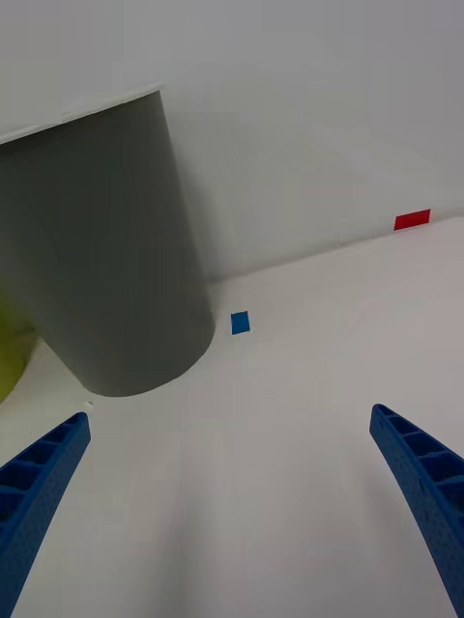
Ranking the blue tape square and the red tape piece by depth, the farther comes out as the red tape piece.
